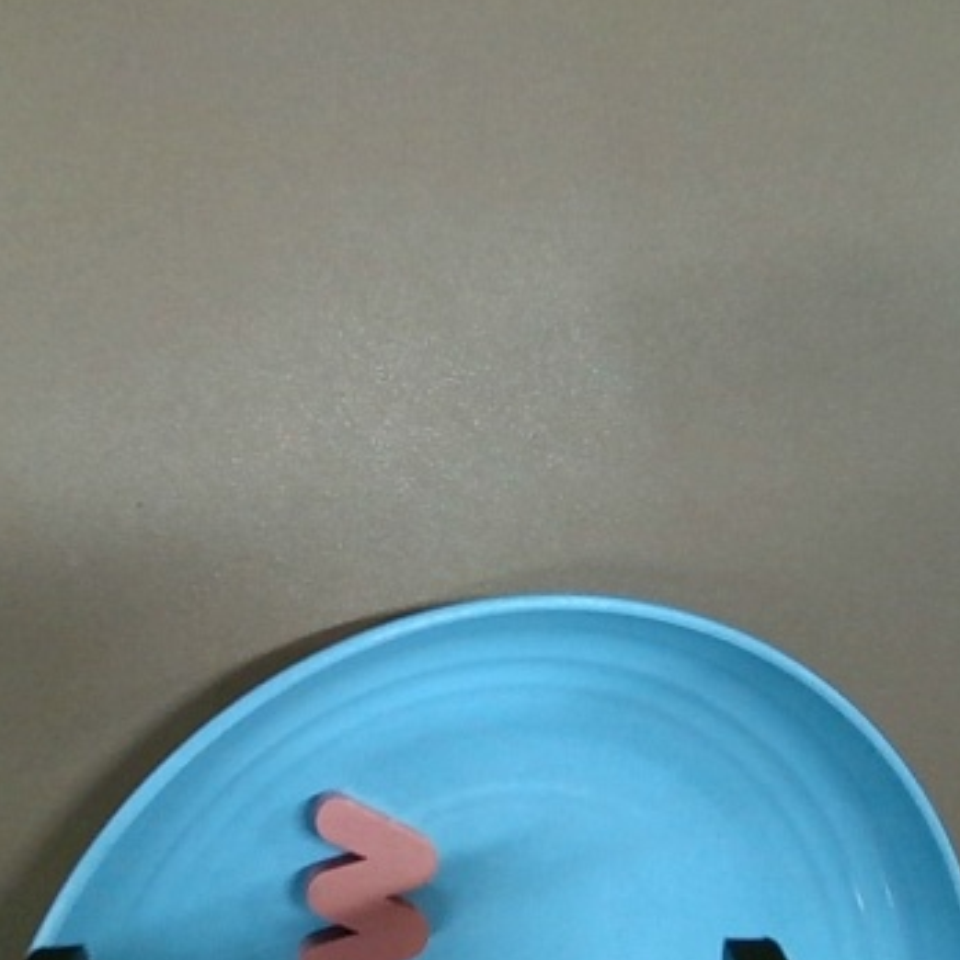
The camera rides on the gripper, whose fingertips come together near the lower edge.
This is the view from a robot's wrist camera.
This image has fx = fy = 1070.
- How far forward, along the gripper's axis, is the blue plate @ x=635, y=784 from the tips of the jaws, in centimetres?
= 5.8
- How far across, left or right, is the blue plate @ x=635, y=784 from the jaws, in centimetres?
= right 4.4
